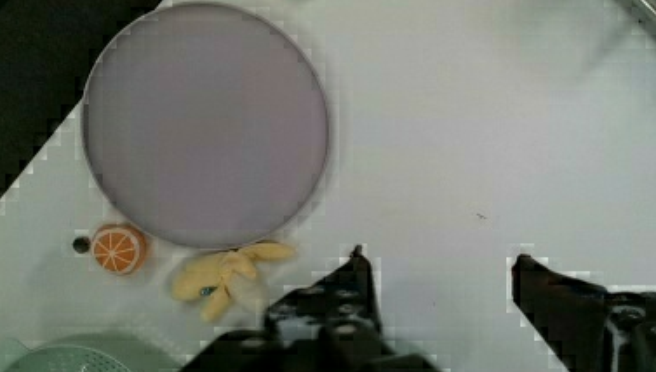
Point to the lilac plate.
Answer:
[206, 124]

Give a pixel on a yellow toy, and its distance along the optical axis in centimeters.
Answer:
[225, 273], 50.2 centimeters

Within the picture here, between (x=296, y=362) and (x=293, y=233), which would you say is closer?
(x=296, y=362)

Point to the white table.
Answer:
[486, 110]

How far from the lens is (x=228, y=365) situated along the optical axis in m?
0.097

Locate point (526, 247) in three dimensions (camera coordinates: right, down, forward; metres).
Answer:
(0.194, 0.060, 0.522)

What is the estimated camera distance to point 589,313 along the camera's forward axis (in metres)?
0.133

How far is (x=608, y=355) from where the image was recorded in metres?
0.124

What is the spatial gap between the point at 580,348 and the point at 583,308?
0.037 ft

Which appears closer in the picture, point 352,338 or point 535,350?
point 352,338

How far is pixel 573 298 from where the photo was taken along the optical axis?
14.3cm

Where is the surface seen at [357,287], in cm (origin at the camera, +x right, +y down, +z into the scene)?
(0.8, 2.6, 13.7)

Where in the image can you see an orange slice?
[119,247]

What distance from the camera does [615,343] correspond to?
4.74 inches

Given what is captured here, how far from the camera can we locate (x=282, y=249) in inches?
20.25

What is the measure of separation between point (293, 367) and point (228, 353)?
14 mm

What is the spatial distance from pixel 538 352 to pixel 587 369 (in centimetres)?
42.2

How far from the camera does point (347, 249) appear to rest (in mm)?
518

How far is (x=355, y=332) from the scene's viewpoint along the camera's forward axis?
0.110 metres

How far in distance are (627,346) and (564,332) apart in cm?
3.2
